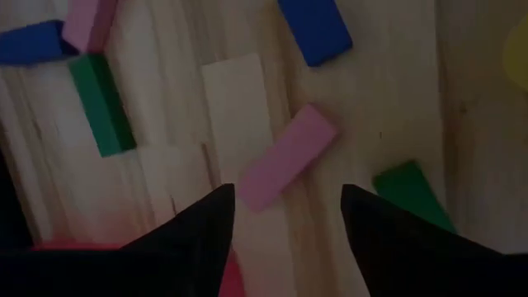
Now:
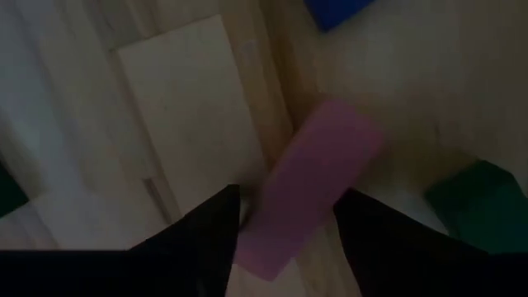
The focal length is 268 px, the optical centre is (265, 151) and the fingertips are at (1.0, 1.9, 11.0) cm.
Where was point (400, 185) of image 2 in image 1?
[357, 169]
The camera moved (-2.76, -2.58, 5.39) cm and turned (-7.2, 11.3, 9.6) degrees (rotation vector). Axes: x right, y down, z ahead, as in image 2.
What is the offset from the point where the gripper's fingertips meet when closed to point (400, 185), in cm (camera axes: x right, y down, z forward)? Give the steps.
Same point in image 1: (357, 169)
Lens distortion: small
Corrected for the turn = (357, 169) rotated by (7.2, -11.3, -9.6) degrees = (300, 125)
Disparity in x = 300 - 400 = -100 px
Pixels from centre = 300 - 265 = 35 px
Depth = (focal length × move right - pixels from centre × move ahead) / disparity = (268 × (-2.76) - 35 × 5.39) / (-100) = (-739.68 - 188.65) / (-100) = -928.33 / (-100) = 9.3 cm
Right of the camera = (x - centre x) × depth / focal length = (400 - 265) × 9.3 / 268 = 4.7 cm
Down from the camera = (y - centre y) × depth / focal length = (185 - 151) × 9.3 / 268 = 1.2 cm
From the fingertips = (right, down, depth) - fingertips = (4.7, 1.2, 9.3) - (1.0, 1.9, 11.0) = (3.7, -0.7, -1.7) cm
Would closing now pinch that exact spot? maybe
